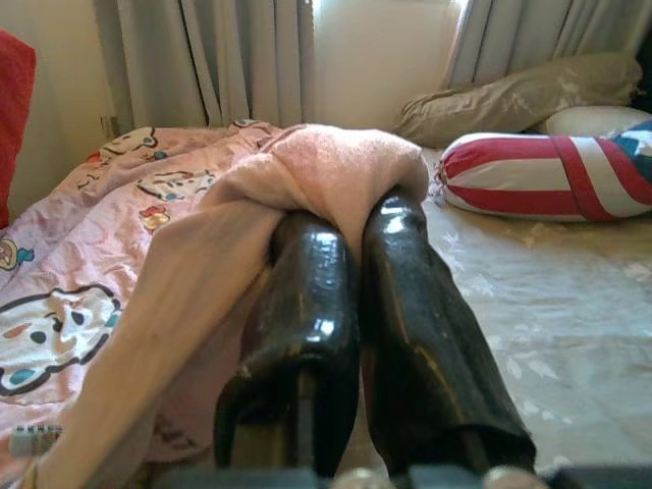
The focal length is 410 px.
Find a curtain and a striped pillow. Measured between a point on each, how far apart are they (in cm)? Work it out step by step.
Curtain: at (204, 62), depth ≈ 144.9 cm
Striped pillow: at (551, 174), depth ≈ 86.3 cm
Gap across the image ≈ 102.7 cm
Depth gap = 144.9 - 86.3 = 58.6 cm
Total distance = √(gap across the image² + depth gap²) = √(102.7² + 58.6²) = 118.2 cm
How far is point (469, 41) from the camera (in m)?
1.370
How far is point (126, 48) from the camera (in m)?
1.376
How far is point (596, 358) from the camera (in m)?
0.594
